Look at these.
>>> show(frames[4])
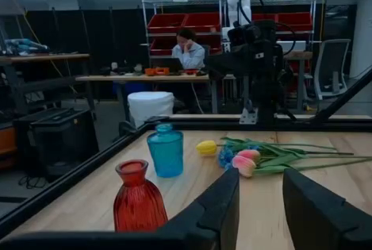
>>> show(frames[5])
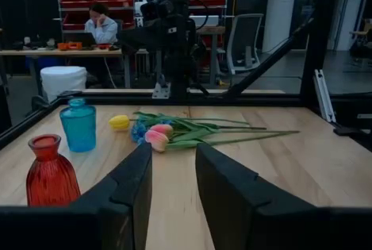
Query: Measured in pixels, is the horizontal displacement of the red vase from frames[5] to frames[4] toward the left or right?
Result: Right.
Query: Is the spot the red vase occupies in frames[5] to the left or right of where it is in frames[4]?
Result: Left.
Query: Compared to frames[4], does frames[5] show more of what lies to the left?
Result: No.
